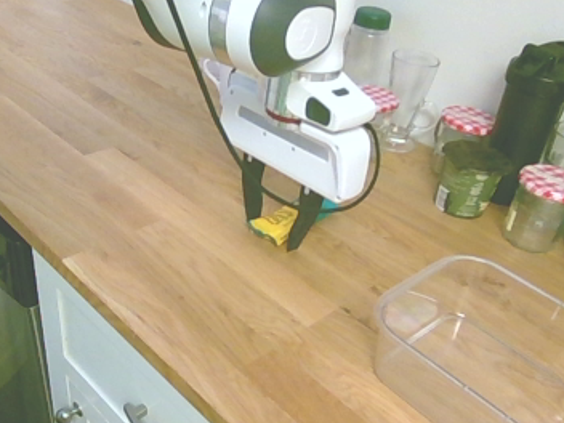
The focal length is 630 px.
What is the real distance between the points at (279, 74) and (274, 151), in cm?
15.0
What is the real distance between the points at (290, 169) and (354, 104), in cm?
10.4
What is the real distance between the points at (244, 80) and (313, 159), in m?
0.137
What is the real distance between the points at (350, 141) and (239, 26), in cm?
16.9
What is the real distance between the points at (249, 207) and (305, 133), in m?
0.148
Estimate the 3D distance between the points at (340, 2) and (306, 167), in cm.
16.7
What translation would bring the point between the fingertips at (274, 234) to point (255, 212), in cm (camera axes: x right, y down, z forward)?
-2.3, -2.9, 1.5
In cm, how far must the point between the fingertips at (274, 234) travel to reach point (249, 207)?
4.6
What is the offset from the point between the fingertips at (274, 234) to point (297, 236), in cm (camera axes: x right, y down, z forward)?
2.4, 0.4, -4.5
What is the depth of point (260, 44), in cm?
52.8
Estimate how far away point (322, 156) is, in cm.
66.0
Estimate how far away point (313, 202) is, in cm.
69.8
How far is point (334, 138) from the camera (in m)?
0.627
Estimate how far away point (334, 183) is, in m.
0.656
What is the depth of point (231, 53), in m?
0.550
